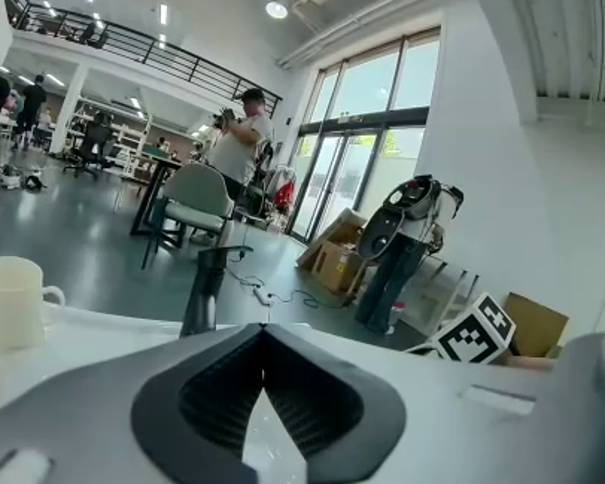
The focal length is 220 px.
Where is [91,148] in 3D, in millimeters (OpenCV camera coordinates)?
(-3439, -1495, 2506)

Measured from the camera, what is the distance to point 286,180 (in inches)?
184.29

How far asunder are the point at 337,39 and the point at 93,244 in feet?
19.659

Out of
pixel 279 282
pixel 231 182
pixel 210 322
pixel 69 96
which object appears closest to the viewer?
pixel 210 322

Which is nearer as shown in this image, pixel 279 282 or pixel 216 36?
pixel 279 282

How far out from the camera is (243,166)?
1.819m

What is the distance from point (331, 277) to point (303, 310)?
31.79 inches

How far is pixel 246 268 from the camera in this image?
2.135m

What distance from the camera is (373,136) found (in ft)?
12.116

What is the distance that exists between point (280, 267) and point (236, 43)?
20.618 feet

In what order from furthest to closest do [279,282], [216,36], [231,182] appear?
[216,36]
[279,282]
[231,182]

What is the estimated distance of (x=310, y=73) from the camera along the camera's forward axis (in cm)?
493.9

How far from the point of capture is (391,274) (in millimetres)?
1883

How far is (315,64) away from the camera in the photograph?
481.6 cm

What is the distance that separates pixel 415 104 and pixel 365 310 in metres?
3.190

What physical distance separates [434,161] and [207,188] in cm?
262.3

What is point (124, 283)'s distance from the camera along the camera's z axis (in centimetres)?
105.7

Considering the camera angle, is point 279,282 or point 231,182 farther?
point 279,282

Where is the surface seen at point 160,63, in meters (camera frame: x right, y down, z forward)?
(-3.335, -4.359, 3.741)

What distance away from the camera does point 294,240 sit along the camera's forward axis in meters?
4.687

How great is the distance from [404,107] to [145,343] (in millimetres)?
4223

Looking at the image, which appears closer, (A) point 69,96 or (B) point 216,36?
(A) point 69,96

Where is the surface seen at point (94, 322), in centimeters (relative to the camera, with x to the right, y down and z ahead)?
(-31.0, 13.7, 25.2)
